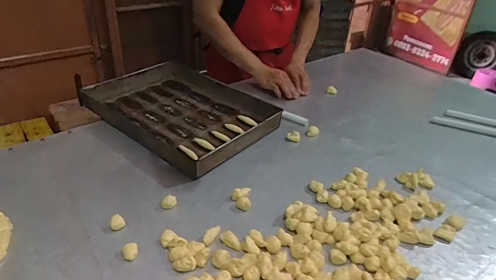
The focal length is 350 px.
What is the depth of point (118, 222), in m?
0.683
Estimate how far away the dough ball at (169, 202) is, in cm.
74.9
